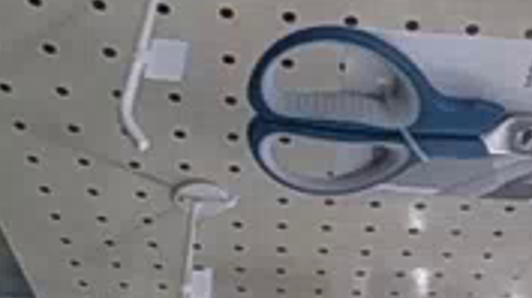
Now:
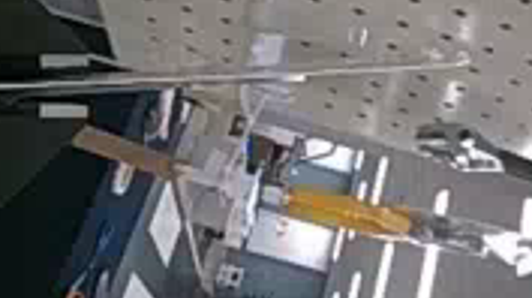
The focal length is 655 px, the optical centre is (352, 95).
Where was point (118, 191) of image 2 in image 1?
out of view
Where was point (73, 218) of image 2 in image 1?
out of view
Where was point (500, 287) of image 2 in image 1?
out of view
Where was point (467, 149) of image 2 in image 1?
out of view
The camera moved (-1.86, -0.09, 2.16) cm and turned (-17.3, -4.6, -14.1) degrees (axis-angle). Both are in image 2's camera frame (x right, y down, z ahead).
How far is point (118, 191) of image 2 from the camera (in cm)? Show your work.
Match in image 1: out of view, so can't triangulate
Estimated depth ≈ 175.9 cm
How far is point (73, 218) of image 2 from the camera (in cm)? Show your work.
Match in image 1: out of view, so can't triangulate
Estimated depth ≈ 153.1 cm
